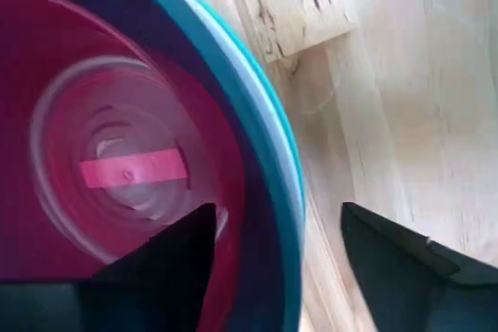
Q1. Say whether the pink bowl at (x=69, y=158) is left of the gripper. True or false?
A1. true

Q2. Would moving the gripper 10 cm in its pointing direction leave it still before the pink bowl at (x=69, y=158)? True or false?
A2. false

